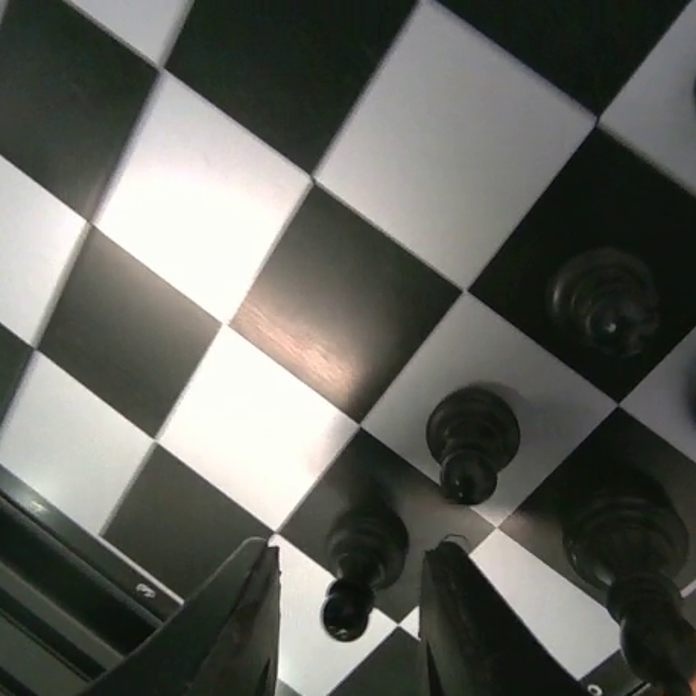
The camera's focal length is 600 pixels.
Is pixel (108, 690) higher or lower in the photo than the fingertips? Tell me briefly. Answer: Pixel (108, 690) is lower in the photo.
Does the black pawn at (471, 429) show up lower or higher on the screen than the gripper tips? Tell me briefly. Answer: In the picture, the black pawn at (471, 429) appears higher than the gripper tips.
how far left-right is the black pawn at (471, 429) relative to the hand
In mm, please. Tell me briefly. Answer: Looks like 18 millimeters right.
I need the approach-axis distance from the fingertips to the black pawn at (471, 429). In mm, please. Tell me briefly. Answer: Estimated 10 millimeters.
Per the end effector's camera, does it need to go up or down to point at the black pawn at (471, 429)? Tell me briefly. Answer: Up, as the camera sees it.
